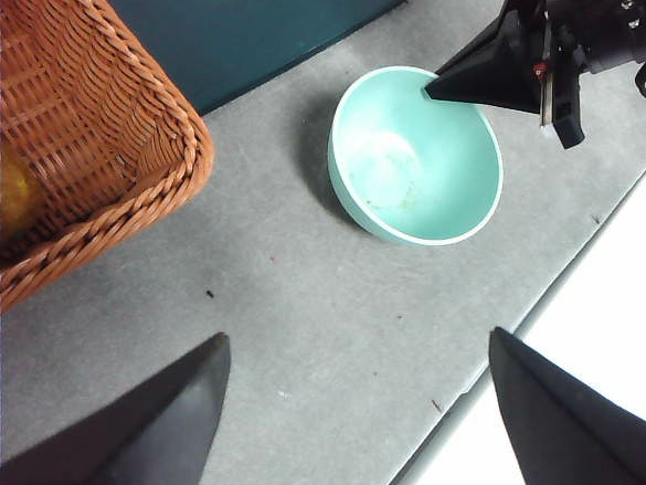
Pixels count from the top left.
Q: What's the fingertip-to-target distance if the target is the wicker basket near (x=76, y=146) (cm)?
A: 24.1 centimeters.
